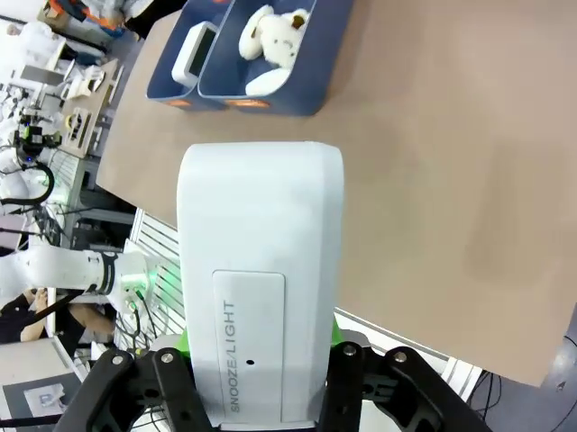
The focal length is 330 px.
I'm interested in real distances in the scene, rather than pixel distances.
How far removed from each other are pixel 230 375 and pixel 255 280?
3.5 cm

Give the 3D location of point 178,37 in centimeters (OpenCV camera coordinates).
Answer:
(-24.8, -41.7, 62.5)

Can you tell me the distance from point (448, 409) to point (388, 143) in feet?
1.23

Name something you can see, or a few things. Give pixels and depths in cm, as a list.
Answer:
- held clock (261, 271): 8.7 cm

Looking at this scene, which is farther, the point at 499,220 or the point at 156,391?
the point at 499,220

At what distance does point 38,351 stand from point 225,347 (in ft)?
4.55

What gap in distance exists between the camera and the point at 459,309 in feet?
1.06

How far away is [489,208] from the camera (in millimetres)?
319

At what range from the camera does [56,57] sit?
2.91 meters

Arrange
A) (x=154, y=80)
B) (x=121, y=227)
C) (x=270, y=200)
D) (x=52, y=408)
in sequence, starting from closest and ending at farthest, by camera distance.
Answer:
(x=270, y=200), (x=154, y=80), (x=52, y=408), (x=121, y=227)

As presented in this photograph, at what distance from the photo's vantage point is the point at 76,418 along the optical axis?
6.5 cm

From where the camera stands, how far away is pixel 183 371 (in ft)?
0.29

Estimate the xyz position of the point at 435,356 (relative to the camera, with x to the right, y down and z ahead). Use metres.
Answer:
(0.232, 0.213, 0.449)

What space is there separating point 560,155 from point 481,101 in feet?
0.39

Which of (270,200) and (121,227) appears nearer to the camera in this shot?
(270,200)

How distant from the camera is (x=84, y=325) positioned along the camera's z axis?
6.232ft

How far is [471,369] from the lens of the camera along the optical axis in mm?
416

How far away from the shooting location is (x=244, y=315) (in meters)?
0.09
